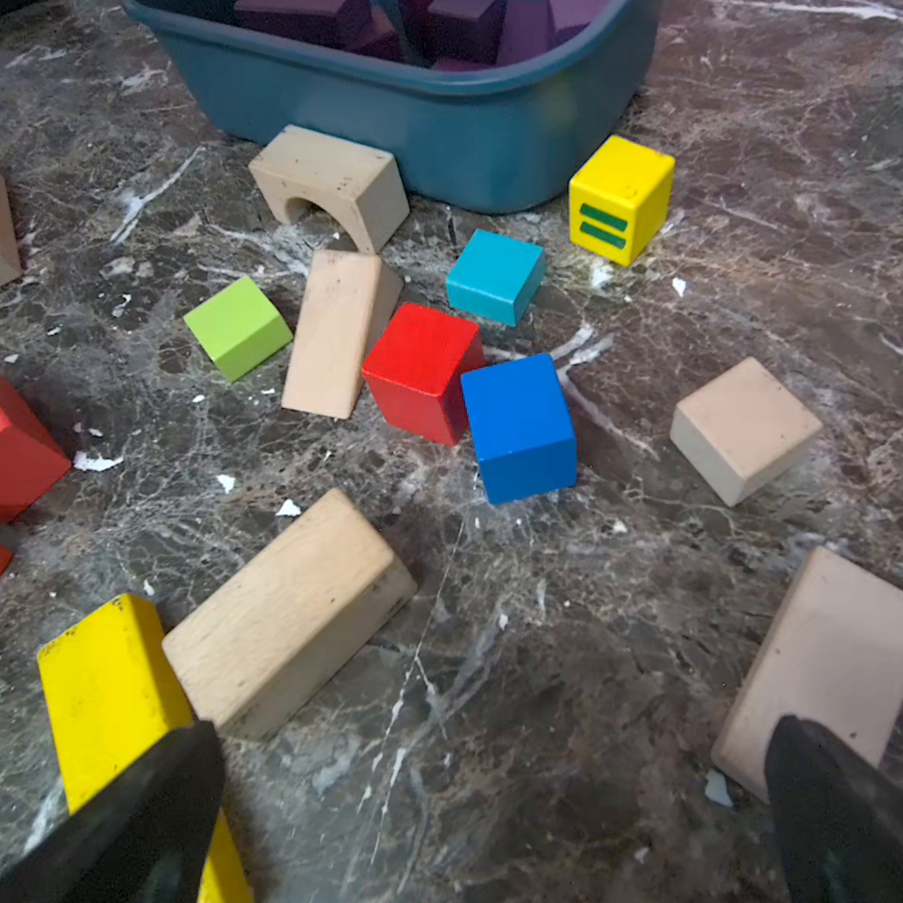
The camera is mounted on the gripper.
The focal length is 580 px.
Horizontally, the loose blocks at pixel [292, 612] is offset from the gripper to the left.
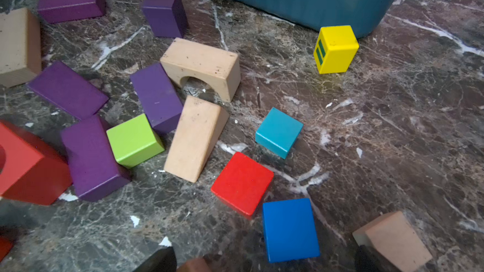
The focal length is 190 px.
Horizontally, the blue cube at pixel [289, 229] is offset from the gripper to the right.
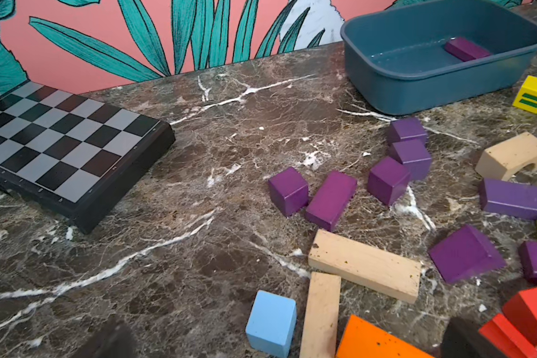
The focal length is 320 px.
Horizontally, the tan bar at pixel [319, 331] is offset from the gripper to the right.
